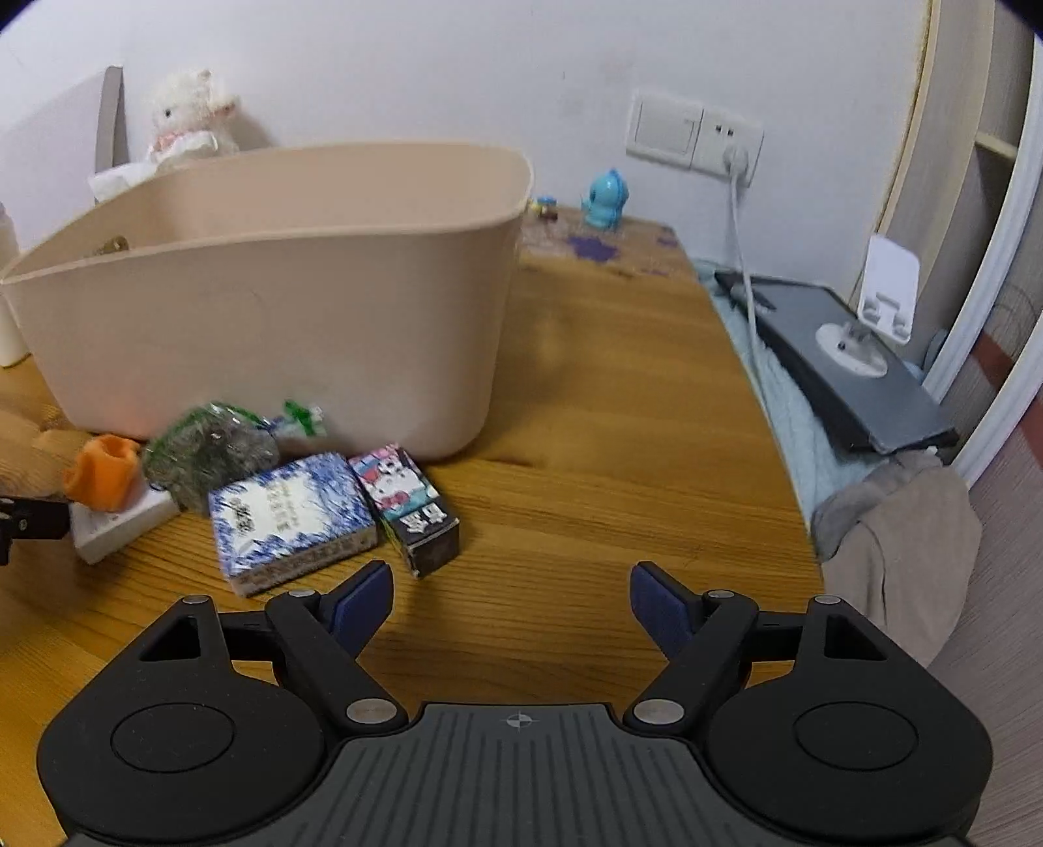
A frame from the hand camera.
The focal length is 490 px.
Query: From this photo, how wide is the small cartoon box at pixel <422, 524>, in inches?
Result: 1.0 in
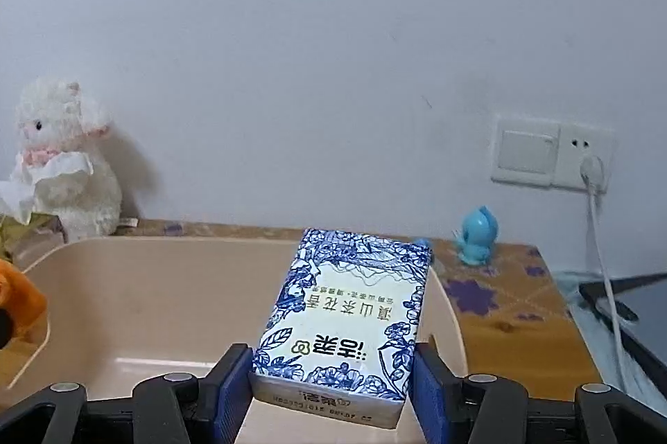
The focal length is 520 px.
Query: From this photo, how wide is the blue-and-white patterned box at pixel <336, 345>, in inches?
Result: 1.6 in
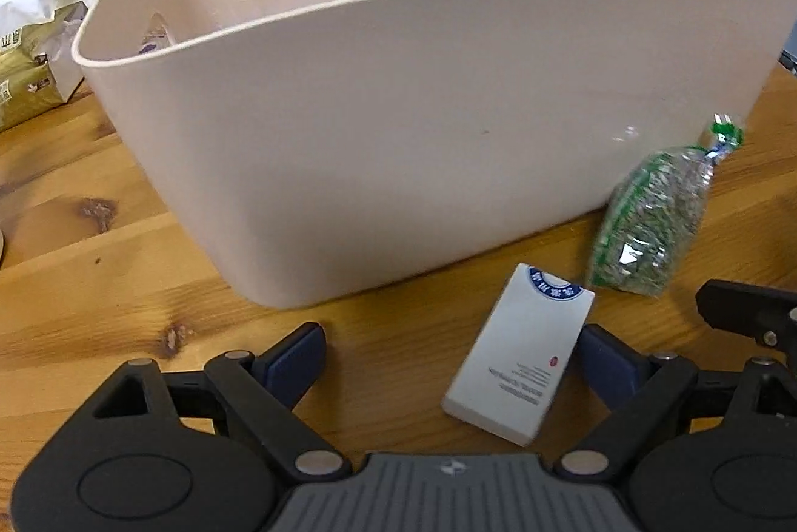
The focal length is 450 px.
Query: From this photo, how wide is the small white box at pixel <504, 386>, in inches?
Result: 1.2 in
